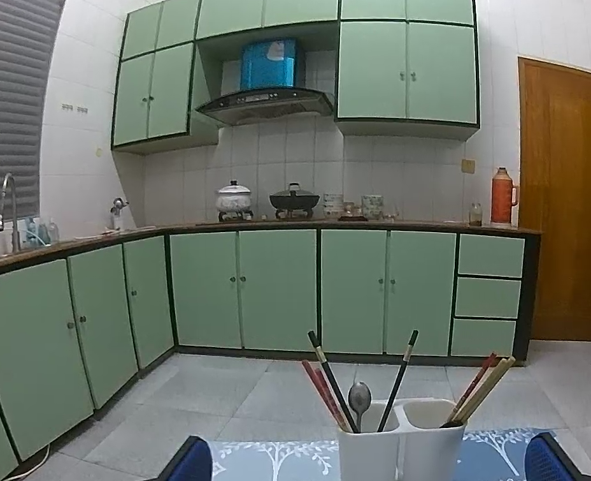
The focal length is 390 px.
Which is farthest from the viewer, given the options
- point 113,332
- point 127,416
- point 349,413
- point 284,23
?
point 284,23

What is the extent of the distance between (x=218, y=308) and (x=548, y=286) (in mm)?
2186

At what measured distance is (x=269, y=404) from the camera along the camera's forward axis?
1.661 m

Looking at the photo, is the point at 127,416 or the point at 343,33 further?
the point at 343,33

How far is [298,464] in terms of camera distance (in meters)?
0.493

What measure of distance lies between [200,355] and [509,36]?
297.1 cm

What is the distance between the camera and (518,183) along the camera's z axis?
7.483ft

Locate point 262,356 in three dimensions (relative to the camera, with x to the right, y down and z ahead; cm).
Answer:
(-20.8, 67.4, 223.1)

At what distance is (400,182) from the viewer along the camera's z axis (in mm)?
2469

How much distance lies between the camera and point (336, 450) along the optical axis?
52.1 cm

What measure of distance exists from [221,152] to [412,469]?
2.614 meters

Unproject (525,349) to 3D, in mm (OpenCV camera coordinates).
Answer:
(1277, 571, 1846)

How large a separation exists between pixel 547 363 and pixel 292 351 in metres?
1.542

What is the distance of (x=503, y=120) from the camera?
89.39 inches

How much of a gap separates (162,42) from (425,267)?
2.244 metres

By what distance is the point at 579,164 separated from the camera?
2157mm

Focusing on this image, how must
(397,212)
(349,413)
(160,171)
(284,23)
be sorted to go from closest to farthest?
(349,413), (284,23), (397,212), (160,171)

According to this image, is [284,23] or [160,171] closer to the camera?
[284,23]

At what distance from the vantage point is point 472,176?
92.57 inches

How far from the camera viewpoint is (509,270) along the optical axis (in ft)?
6.048

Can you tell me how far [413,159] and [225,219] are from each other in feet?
4.101

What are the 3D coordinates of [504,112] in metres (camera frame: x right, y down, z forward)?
(1.331, -0.929, 2.263)
